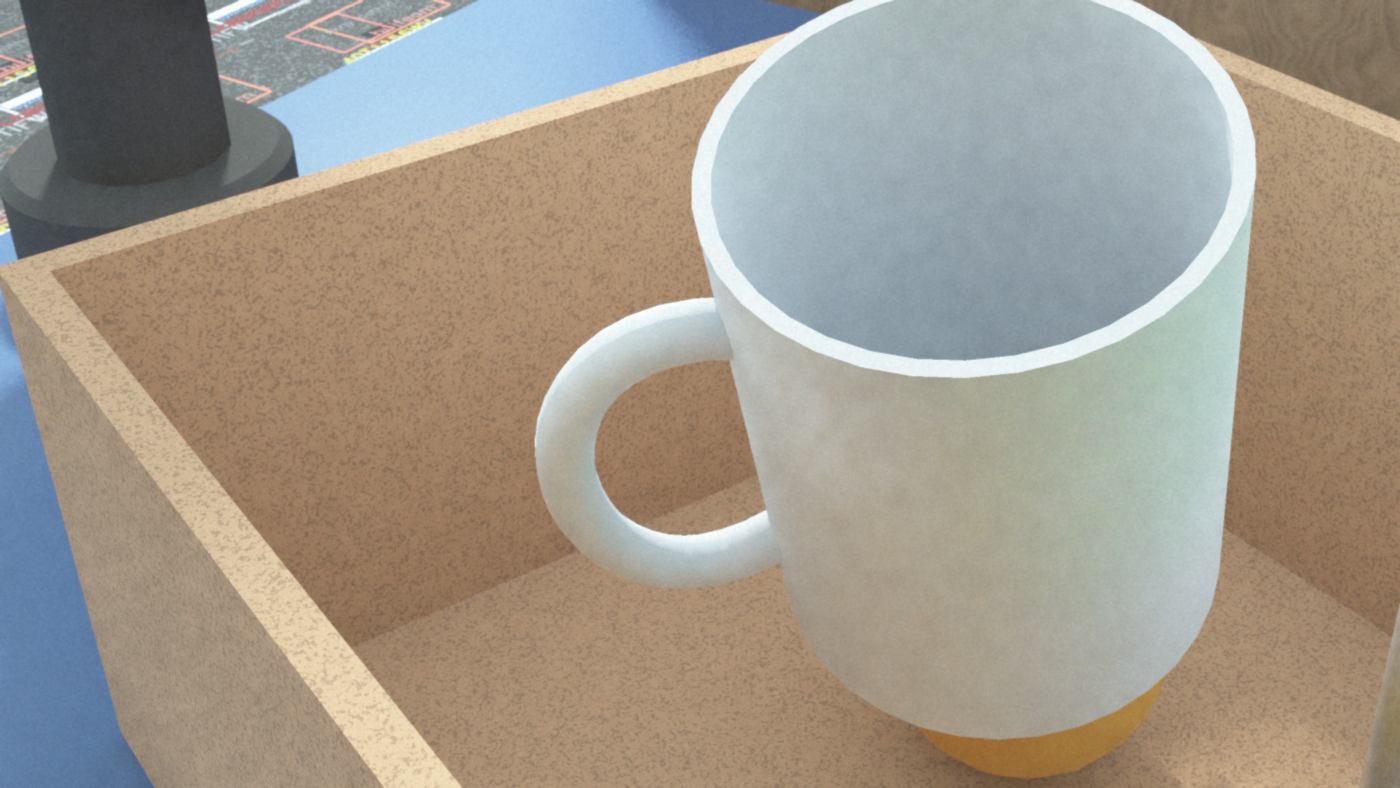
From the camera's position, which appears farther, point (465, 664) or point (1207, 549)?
point (465, 664)

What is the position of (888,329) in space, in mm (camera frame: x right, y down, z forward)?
(38, -13, 372)

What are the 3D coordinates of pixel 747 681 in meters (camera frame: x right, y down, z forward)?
(0.011, 0.066, 0.425)

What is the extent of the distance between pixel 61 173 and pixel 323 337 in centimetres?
23.1

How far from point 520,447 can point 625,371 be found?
0.152 metres

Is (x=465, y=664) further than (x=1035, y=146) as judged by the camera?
Yes

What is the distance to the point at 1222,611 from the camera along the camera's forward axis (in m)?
0.441

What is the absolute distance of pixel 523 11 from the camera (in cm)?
78.3

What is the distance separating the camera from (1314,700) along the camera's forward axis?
1.359 feet

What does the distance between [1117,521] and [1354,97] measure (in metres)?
0.457

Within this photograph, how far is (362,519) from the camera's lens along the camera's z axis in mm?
424

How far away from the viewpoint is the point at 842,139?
32.8 cm

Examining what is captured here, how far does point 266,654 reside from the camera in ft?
0.883

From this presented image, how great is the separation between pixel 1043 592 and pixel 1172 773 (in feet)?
0.375

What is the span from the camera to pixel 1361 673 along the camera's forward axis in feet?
1.381

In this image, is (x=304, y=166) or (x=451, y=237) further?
(x=304, y=166)

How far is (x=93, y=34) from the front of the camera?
1.804 ft
